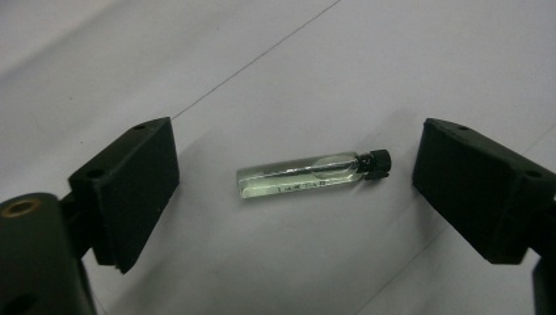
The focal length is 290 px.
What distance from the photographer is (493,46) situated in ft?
0.374

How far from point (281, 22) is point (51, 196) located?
0.325 feet

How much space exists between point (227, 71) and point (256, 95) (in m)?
0.015

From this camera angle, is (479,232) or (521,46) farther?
(521,46)

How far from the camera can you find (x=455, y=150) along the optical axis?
7.4cm

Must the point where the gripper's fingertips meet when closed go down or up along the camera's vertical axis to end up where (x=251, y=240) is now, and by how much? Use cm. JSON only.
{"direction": "down", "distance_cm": 3.3}

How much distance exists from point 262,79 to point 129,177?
64 millimetres

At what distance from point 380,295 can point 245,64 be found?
0.096 m

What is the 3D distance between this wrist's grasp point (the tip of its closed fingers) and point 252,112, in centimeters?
1.9

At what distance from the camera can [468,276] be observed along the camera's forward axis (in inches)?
3.69

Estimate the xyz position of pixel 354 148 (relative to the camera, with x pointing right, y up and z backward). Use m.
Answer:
(0.028, 0.003, -0.104)

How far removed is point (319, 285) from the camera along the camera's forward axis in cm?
9.3

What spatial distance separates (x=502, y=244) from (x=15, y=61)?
17.6 centimetres

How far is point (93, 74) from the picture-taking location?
0.113 metres

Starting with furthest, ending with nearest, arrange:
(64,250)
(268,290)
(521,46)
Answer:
1. (521,46)
2. (268,290)
3. (64,250)

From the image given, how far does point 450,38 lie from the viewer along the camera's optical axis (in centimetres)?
11.5

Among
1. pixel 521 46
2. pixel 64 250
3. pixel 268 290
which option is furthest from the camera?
pixel 521 46

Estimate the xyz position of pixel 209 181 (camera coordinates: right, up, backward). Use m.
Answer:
(-0.025, -0.009, -0.102)

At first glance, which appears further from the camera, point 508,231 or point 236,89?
point 236,89

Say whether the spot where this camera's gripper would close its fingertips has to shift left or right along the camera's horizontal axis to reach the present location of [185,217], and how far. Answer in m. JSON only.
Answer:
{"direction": "left", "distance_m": 0.037}

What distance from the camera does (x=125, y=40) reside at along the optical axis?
117mm

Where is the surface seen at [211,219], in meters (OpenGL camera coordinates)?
(-0.023, -0.021, -0.099)

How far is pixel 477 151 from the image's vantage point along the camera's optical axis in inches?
2.68

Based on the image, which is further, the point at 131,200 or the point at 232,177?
the point at 232,177

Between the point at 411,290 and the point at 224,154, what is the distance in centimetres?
7.8

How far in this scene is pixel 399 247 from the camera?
9.6 cm

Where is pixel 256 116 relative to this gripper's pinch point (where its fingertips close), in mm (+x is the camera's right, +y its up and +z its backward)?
(-13, 11, 0)
